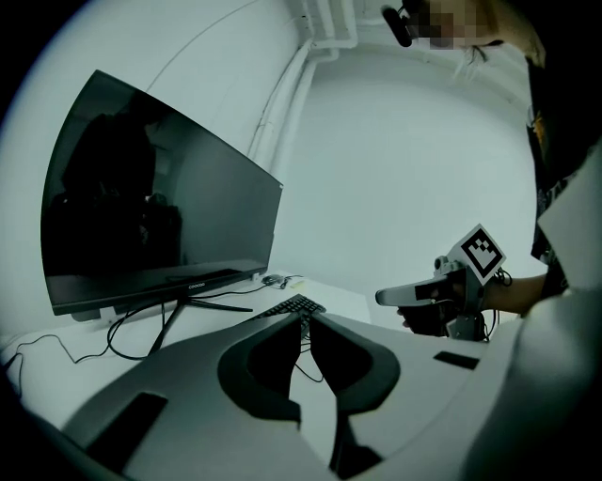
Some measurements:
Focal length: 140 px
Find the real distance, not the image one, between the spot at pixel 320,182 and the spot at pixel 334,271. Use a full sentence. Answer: Measured point to point, the spot at pixel 320,182 and the spot at pixel 334,271 are 61.0 cm apart.
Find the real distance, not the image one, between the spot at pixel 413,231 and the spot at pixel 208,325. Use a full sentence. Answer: Measured point to point, the spot at pixel 413,231 and the spot at pixel 208,325 are 106.6 cm apart.
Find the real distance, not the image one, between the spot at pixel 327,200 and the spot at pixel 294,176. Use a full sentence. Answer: Measured point to point, the spot at pixel 327,200 and the spot at pixel 294,176 are 32.2 cm apart.
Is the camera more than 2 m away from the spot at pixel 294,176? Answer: no
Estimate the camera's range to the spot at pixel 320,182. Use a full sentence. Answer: The spot at pixel 320,182 sits 94.4 cm from the camera.
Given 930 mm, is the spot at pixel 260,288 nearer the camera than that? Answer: yes
